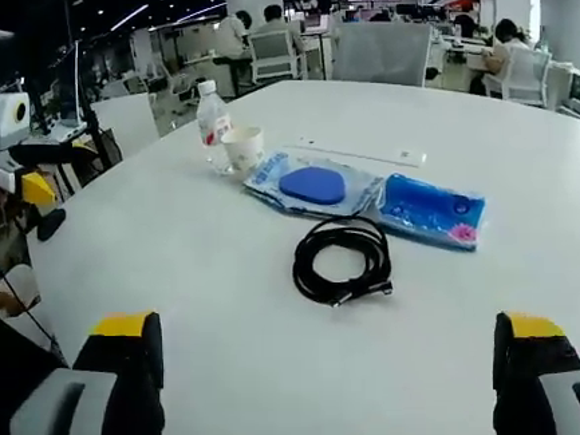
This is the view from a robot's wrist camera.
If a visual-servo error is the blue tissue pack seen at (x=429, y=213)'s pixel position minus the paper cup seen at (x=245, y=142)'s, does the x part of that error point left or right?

right

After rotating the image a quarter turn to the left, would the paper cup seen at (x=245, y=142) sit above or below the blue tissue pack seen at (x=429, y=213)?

below

